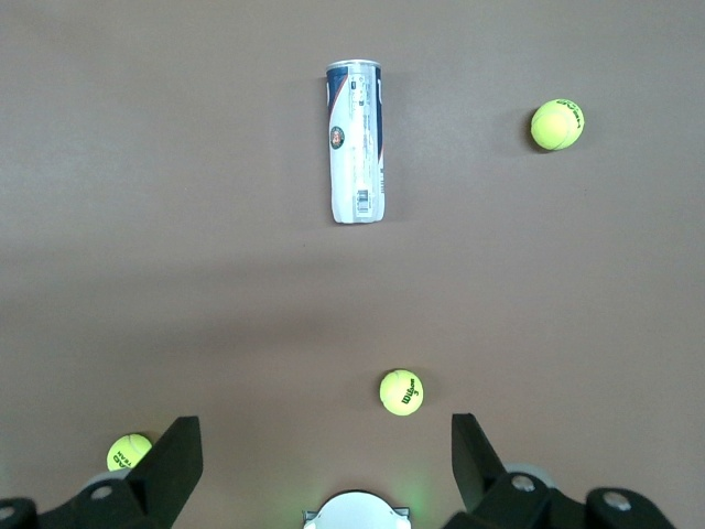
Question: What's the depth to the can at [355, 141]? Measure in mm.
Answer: 563

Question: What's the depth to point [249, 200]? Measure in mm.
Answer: 645

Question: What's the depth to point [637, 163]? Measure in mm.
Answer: 622

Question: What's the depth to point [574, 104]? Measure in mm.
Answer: 569

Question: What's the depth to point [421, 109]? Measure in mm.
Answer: 613

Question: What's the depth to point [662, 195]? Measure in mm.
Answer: 630

